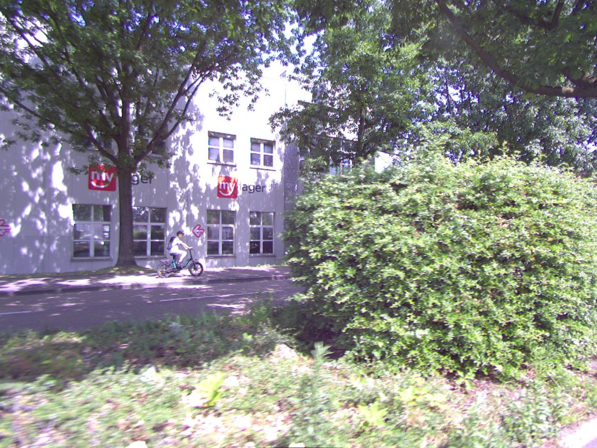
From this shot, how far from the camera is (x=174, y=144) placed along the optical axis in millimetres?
23246

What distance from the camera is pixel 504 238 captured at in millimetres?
3412

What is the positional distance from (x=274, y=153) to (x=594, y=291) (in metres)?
24.2

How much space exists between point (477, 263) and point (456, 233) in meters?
0.34

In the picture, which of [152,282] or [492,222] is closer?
[492,222]

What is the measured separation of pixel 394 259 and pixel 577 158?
2498cm

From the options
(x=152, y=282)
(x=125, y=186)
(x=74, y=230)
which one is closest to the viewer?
(x=152, y=282)

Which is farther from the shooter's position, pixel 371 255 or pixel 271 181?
pixel 271 181

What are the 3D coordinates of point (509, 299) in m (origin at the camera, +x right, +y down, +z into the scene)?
(1.96, 0.67, 3.38)

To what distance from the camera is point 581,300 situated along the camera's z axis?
3746 millimetres

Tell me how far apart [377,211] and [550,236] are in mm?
1659

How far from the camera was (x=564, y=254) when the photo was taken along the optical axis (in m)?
3.45

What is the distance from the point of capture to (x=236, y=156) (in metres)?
25.3

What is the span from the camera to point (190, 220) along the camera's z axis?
77.5 feet

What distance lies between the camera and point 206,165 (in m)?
24.2

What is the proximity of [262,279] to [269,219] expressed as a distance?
13.8m

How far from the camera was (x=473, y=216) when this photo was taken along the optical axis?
359cm

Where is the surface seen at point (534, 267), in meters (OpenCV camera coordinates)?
(2.23, 0.40, 3.45)

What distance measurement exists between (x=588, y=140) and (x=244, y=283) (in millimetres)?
26160

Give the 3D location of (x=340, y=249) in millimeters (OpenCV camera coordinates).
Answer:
(422, 248, 3647)

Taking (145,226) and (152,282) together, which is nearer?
(152,282)

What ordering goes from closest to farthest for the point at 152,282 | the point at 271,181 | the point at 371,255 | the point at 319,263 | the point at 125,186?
the point at 371,255 < the point at 319,263 < the point at 152,282 < the point at 125,186 < the point at 271,181

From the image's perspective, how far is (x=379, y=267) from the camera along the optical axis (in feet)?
11.1
